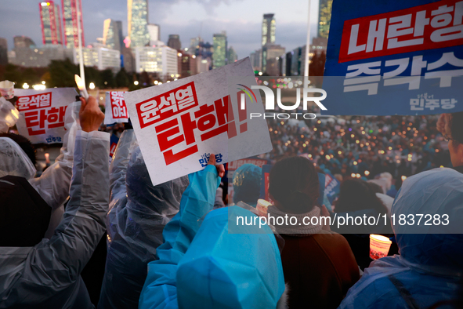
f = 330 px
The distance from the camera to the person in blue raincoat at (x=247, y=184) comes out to 10.6 feet.
